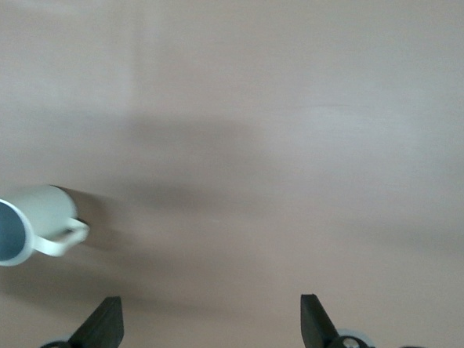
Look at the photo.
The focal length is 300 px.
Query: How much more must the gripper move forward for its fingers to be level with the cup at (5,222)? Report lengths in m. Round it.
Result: 0.22
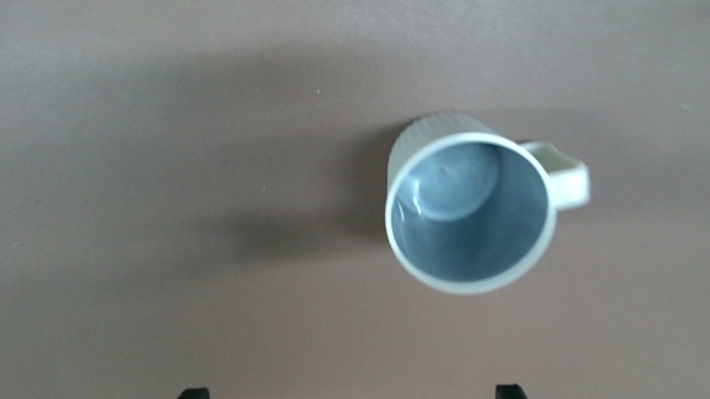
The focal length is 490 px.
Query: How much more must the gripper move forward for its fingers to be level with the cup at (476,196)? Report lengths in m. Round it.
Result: 0.17
